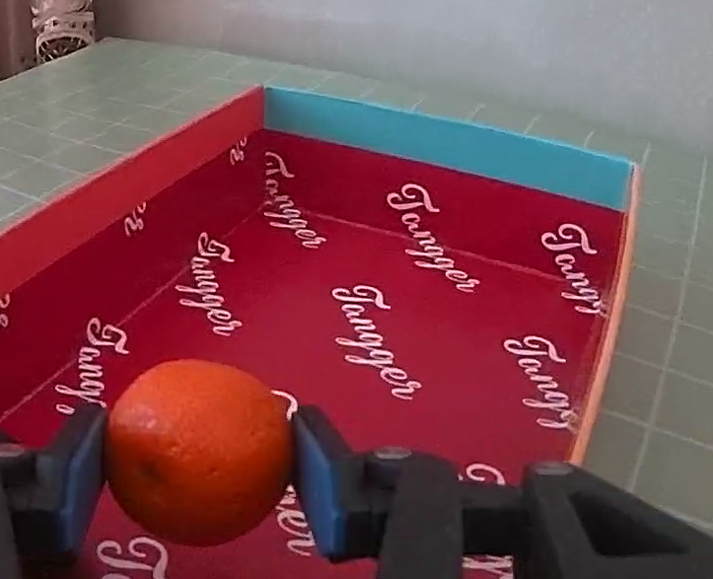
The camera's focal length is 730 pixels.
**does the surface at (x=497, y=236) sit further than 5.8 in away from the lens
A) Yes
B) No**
A)

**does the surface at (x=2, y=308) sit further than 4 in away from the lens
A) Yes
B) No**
A)

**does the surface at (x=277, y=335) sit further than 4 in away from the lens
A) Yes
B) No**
A)

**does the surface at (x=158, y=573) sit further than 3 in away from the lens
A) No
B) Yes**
B)

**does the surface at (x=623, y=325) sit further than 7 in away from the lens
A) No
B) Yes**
B)

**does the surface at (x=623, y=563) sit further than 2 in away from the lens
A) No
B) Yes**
B)

